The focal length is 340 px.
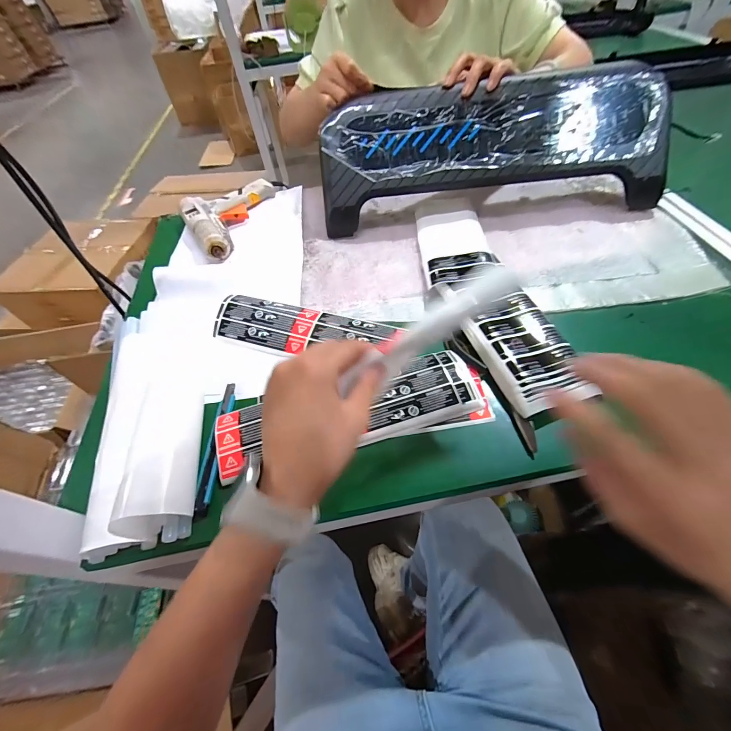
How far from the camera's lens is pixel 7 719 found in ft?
2.177

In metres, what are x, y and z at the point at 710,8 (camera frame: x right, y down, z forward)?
(1.288, -1.331, 1.268)

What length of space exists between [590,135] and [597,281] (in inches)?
8.00

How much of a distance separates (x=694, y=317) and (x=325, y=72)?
0.577 metres

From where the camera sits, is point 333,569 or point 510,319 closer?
point 510,319

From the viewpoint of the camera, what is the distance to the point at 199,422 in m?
0.364

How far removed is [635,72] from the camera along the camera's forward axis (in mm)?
455

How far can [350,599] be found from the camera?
516mm

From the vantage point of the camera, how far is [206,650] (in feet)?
0.674

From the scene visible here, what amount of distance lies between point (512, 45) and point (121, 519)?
93.6 centimetres

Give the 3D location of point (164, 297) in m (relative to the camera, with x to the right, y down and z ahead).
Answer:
(-0.285, -0.097, 0.482)

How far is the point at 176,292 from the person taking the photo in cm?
48.1

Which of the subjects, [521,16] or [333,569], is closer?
[333,569]

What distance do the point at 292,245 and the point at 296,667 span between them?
59.9cm

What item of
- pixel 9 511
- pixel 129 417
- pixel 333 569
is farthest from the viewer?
pixel 333 569

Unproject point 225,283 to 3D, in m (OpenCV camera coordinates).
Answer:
(-0.201, -0.118, 0.486)

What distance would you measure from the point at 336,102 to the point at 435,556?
2.224 feet

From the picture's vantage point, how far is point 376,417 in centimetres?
33.9

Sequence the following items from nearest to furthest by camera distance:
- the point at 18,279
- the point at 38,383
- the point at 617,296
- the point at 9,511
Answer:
the point at 9,511 → the point at 617,296 → the point at 38,383 → the point at 18,279

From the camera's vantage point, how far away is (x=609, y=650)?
0.594m

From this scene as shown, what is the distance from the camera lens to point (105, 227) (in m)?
1.728

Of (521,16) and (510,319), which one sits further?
(521,16)

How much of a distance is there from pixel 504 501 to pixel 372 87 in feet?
3.442
